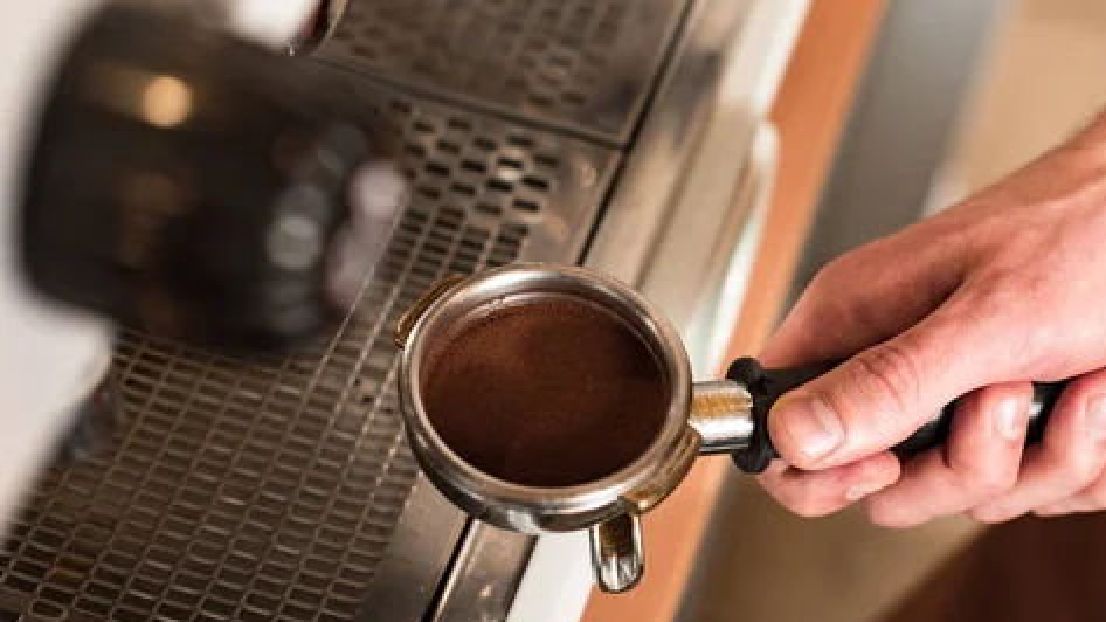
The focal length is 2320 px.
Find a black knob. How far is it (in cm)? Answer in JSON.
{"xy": [202, 185], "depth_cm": 40.2}
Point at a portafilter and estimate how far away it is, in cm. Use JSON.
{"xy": [655, 405], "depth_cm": 55.1}
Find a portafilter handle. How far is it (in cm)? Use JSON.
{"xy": [758, 389], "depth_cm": 59.2}
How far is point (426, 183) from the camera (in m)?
0.670
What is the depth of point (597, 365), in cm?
56.0
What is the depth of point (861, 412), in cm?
59.7
